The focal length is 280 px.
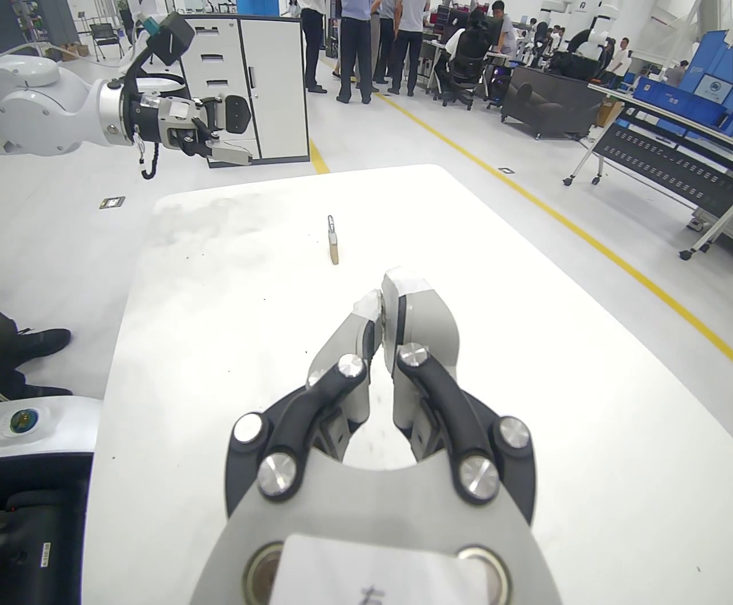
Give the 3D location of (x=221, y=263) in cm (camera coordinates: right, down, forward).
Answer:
(-21.0, -3.5, 38.1)

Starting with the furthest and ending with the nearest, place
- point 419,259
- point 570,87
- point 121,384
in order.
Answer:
1. point 570,87
2. point 419,259
3. point 121,384

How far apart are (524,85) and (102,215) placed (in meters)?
4.69

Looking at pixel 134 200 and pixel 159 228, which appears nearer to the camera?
pixel 159 228

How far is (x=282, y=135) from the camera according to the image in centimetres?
203.3

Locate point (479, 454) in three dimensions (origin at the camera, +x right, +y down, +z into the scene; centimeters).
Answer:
(2.7, 4.1, 6.5)

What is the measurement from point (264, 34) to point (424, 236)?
78.28 inches

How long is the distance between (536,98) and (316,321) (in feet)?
14.54

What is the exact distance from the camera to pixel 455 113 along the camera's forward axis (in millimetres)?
3864

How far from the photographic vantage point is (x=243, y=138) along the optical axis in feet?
6.37

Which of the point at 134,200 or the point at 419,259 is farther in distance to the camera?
the point at 134,200

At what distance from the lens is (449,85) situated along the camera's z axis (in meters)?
4.13

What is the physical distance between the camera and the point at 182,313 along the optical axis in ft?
1.04

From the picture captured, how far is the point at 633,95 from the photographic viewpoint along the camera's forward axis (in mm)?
1780

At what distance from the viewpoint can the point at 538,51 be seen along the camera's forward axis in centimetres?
342.8

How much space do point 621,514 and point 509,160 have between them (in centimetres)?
318.5

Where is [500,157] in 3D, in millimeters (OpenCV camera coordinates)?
(1364, -1353, 2782)

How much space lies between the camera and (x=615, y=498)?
0.21 metres

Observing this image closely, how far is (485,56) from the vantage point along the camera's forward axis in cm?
375.6

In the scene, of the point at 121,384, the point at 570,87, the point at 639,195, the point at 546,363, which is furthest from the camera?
the point at 570,87

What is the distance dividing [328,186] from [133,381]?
0.45 metres

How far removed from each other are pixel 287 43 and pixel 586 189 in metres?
2.72

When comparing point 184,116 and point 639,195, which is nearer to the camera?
point 184,116
